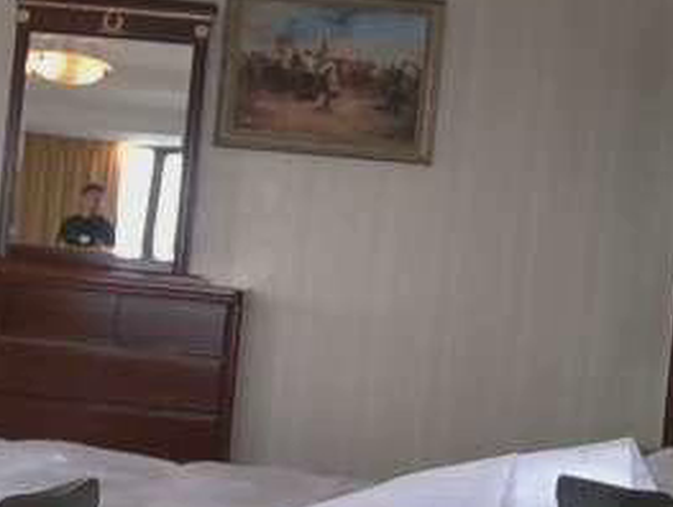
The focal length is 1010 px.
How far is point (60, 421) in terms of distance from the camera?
3.12 meters

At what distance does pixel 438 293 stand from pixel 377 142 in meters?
0.58

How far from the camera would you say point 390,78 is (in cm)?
365.0

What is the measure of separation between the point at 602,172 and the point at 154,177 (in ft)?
5.26

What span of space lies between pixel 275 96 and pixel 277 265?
605 mm

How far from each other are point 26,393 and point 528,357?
68.69 inches

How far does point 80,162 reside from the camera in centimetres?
356.1

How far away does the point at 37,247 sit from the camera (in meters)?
3.54

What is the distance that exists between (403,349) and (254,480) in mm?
2080

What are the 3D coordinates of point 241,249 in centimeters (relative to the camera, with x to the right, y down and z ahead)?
(-34.5, -1.3, 361.8)

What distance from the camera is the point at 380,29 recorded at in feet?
11.97

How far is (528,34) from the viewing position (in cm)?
368.2

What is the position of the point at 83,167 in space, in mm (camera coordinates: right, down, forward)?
(-908, -306, 3562)

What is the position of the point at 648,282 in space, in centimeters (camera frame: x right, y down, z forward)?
(111.1, 10.6, 368.6)

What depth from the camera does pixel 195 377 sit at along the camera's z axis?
3.15 m

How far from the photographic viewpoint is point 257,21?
3624mm

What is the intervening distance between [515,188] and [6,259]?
6.017 feet

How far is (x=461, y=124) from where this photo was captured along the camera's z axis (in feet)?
12.03
